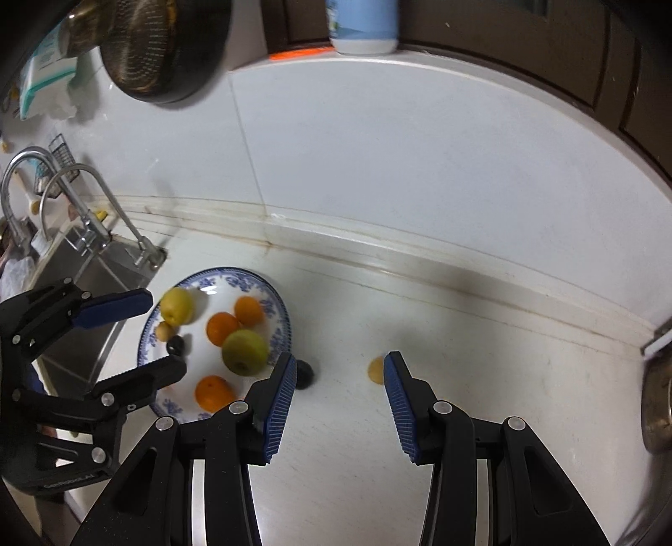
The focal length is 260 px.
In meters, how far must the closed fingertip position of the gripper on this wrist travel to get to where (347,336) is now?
0.160

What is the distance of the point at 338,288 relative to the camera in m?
0.324

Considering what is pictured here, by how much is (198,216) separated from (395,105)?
34.5 cm

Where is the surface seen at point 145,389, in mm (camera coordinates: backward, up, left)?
(-89, -47, 91)

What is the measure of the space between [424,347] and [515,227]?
16.6 centimetres

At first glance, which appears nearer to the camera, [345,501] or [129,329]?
[345,501]

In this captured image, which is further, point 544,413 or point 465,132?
point 544,413

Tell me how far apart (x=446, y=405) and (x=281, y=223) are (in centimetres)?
30.7

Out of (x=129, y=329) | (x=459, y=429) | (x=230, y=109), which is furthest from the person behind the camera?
(x=129, y=329)

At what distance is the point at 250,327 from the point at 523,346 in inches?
13.44

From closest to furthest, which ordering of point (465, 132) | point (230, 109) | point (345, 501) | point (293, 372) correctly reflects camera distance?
1. point (293, 372)
2. point (465, 132)
3. point (345, 501)
4. point (230, 109)

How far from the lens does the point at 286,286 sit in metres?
0.329

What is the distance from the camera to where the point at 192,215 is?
37.5 centimetres

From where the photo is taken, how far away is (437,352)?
10.68 inches

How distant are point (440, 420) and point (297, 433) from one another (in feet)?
0.671

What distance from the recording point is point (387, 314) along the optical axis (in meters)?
0.301

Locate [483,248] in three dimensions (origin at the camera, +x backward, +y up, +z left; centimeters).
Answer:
(-26.1, 4.6, -16.4)

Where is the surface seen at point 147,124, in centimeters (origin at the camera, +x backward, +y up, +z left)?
(-23.9, 24.0, 28.0)

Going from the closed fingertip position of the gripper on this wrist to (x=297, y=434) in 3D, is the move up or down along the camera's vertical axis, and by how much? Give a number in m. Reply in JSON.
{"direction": "down", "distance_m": 0.110}

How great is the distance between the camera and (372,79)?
0.156 meters

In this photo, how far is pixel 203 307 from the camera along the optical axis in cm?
31.0

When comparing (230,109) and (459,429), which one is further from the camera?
(230,109)

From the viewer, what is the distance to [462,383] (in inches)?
9.81

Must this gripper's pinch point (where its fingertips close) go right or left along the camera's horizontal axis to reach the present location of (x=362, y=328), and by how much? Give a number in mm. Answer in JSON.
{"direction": "right", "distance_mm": 24}

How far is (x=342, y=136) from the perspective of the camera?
212mm

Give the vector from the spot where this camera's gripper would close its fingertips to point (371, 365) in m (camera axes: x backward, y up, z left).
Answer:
(-0.124, -0.041, -0.030)

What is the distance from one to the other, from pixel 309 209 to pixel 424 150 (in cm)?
16.0
